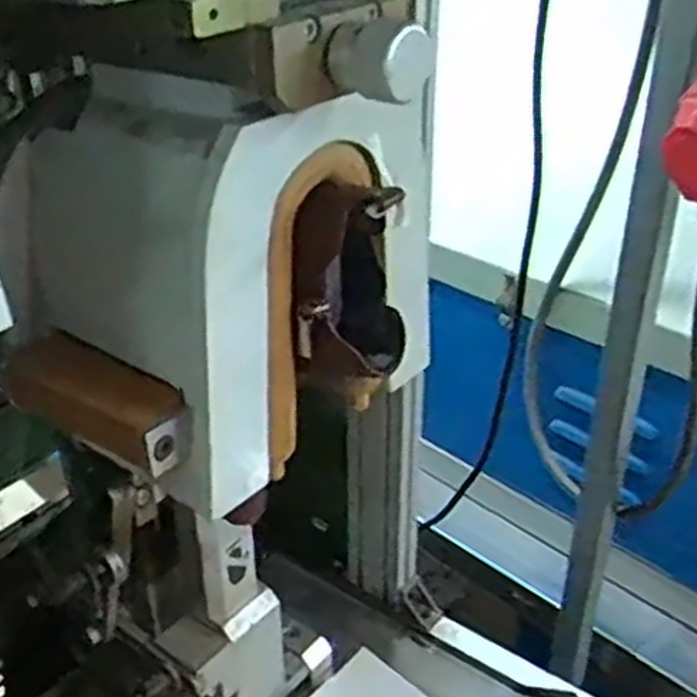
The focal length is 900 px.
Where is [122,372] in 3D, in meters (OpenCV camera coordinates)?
(-0.125, 0.013, 0.487)

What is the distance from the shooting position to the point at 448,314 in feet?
3.56

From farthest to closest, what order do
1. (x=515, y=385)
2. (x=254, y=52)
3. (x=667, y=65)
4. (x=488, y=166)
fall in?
(x=488, y=166)
(x=515, y=385)
(x=667, y=65)
(x=254, y=52)

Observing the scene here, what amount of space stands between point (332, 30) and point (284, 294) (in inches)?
5.09

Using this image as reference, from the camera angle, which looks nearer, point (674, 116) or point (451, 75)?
point (674, 116)

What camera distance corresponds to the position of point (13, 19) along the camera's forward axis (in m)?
0.47

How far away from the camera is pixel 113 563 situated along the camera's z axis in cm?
62.5

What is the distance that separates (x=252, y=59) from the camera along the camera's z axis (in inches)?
15.46

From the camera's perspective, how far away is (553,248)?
56.44 inches

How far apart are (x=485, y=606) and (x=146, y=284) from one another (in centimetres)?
78.4

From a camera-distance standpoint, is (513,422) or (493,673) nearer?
(493,673)

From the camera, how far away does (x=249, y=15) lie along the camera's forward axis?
381mm

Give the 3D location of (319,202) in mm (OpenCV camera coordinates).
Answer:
(-15, -72, 445)

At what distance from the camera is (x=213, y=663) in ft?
2.23

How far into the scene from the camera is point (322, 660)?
2.615 ft

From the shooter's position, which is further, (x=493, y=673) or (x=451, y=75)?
(x=451, y=75)

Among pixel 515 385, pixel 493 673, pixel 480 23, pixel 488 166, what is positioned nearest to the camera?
pixel 493 673

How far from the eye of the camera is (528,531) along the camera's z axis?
3.731ft

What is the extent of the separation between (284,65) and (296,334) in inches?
5.58

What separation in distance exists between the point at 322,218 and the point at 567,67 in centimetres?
86.1

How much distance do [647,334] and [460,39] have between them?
0.62 meters

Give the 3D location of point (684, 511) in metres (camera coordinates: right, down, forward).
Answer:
(0.349, 0.171, 0.956)

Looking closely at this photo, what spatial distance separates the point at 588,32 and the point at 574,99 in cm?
13.1
